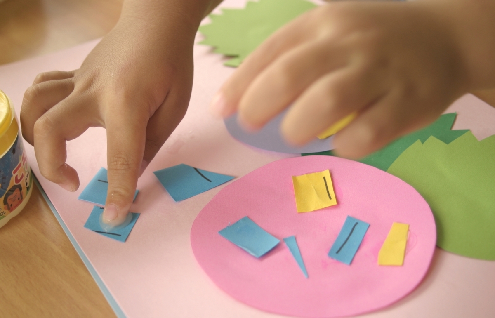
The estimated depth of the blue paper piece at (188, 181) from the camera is 29.7 cm.
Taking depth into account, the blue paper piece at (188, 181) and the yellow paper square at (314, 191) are 5.8 cm apart.
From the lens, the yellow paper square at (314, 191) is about 28.1 cm away.
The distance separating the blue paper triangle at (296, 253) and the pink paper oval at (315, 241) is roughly 1.0 cm.
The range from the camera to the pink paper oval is 26.4 cm.
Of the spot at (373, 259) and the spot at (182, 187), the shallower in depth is the spot at (373, 259).
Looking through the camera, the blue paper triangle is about 25.9 cm away.
